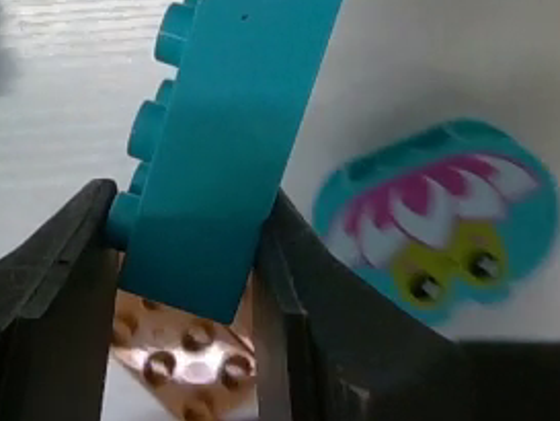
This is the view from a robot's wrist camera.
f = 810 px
### depth check: pixel [138, 323] beyond pixel [56, 346]? Return a boolean.
True

### Depth estimate for pixel [335, 329], please. In metres, please. Just the number.
0.084

### Depth estimate for pixel [99, 138], please. In metres, please. Just the number.
0.234

### Distance from pixel [442, 93] to pixel [335, 329] (metres)? Just the number.
0.153

### If I'm looking through this camera, how far away is pixel [333, 128] (metres)? Just the number.
0.229

### What distance separates pixel [364, 272] from the camera (metres)? Just the number.
0.207

